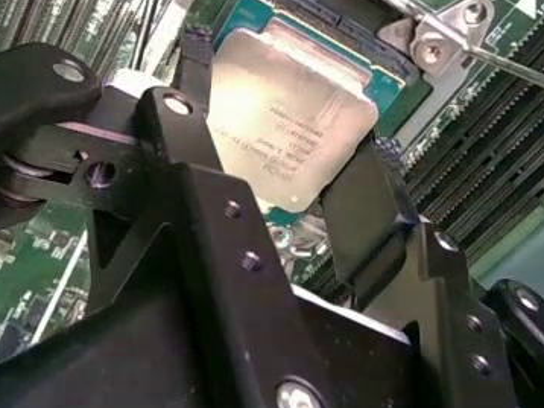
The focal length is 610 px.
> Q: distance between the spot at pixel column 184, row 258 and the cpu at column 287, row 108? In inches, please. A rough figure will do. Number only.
3
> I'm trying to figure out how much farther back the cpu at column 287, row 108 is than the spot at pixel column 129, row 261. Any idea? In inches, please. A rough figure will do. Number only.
2
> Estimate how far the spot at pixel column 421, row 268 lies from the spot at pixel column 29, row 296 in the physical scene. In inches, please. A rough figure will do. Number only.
6
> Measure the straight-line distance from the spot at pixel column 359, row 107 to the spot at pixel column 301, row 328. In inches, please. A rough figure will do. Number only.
3
